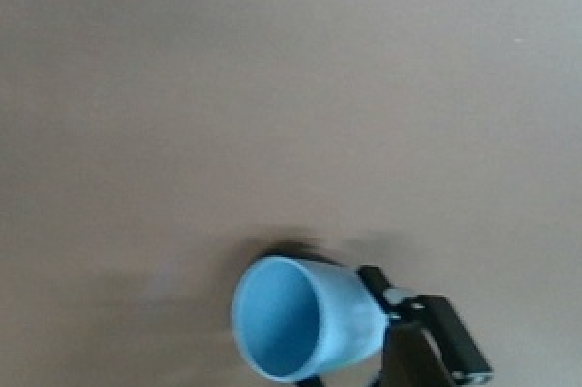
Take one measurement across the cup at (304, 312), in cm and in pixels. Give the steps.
Physical size ≈ 9.7 cm
Opposite edges: (234, 336), (370, 290)
Size in pixels = √((370 − 234)² + (336 − 290)²) = 144 px
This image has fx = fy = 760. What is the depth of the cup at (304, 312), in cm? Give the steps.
Distance from the camera = focal length × physical size ÷ size in pixels = 760 × 9.7 ÷ 144 = 51.2 cm
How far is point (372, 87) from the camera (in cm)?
50.6
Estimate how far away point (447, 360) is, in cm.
46.9
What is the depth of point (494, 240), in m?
0.667
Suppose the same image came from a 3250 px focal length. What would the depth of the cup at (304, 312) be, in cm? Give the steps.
Distance from the camera = focal length × physical size ÷ size in pixels = 3250 × 9.7 ÷ 144 = 218.9 cm
